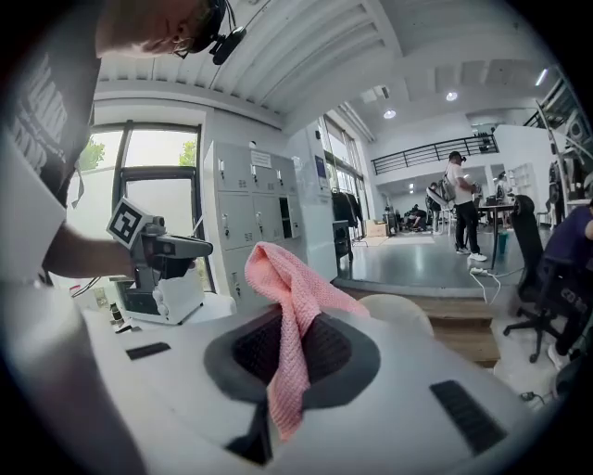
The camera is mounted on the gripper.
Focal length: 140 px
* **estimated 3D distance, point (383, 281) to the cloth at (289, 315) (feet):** 5.8
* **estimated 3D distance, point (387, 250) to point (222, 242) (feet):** 10.0
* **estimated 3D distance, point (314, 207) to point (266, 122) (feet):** 4.9
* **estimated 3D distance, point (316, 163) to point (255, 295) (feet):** 8.3
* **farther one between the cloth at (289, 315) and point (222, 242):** point (222, 242)
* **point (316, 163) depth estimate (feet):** 8.4
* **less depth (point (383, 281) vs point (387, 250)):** point (383, 281)
